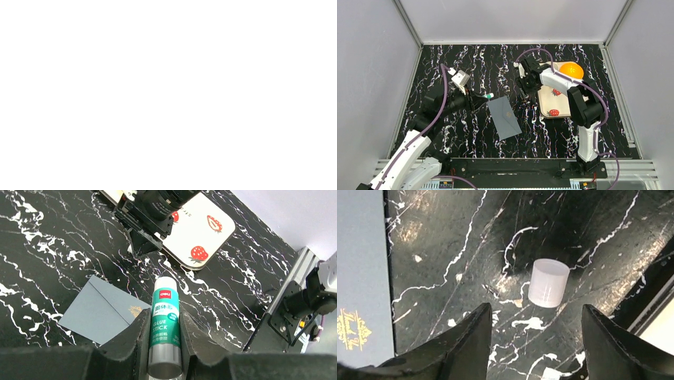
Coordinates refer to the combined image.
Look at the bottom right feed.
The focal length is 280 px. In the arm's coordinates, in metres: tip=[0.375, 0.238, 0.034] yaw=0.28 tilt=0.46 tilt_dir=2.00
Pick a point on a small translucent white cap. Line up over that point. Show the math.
Small translucent white cap: pixel (548, 282)
Going straight down, the gripper lands at: (537, 305)
Gap right in the picture ~ 0.006 m
Gap up in the picture ~ 0.014 m
Picture right, in the arm's axes = (cos(yaw), sin(yaw)) = (cos(0.28), sin(0.28)) = (0.961, 0.276)
Picture up, in the arm's axes = (-sin(yaw), cos(yaw)) = (-0.276, 0.961)
Move = gap right * picture right + gap up * picture up = 0.006 * (0.961, 0.276) + 0.014 * (-0.276, 0.961) = (0.002, 0.015) m
New position = tip + move = (0.375, 0.238) + (0.002, 0.015) = (0.377, 0.253) m
Distance to move = sqrt(0.002**2 + 0.015**2) = 0.015 m
Lined up to begin with (within 0.02 m)? 0.015 < 0.02, so yes
